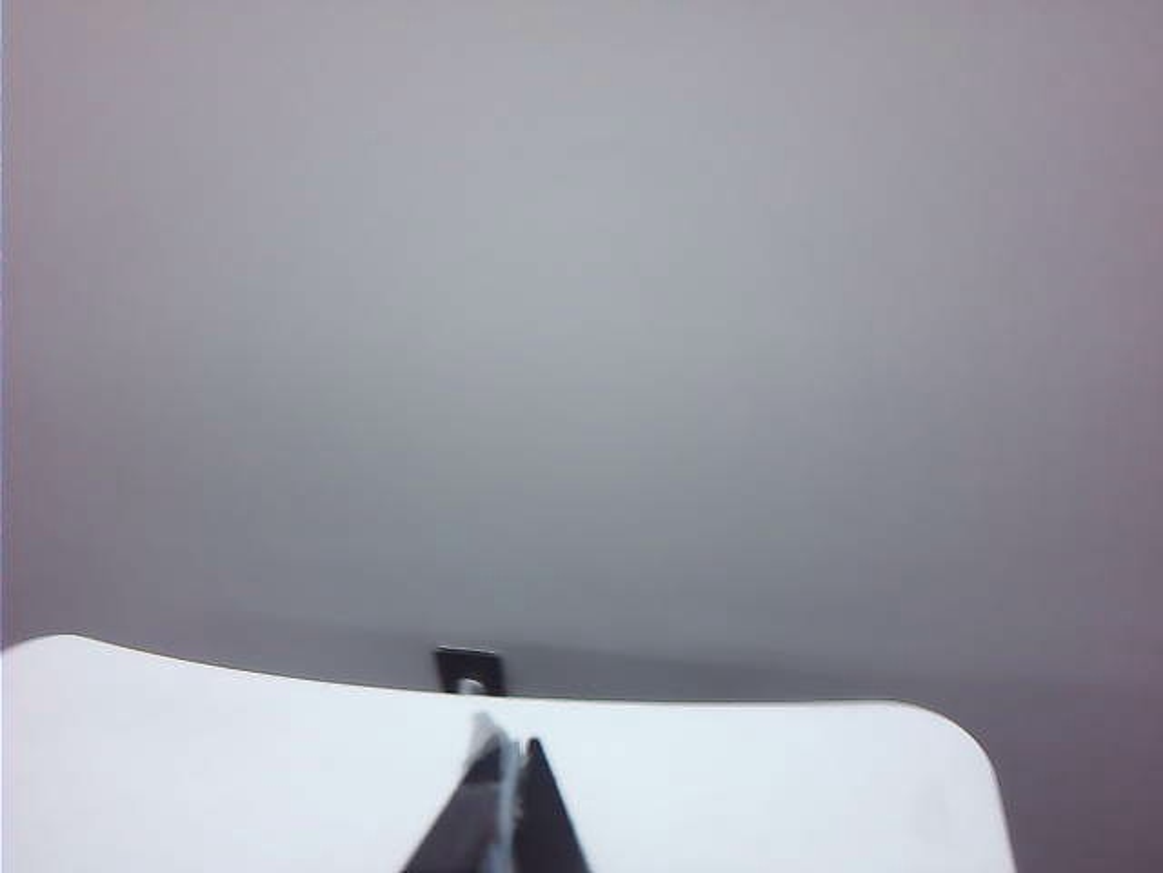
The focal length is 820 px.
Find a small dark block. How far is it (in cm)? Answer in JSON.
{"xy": [466, 670], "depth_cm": 101.2}
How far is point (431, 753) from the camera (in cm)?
51.9
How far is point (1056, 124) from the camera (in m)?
0.633
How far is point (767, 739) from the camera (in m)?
0.501
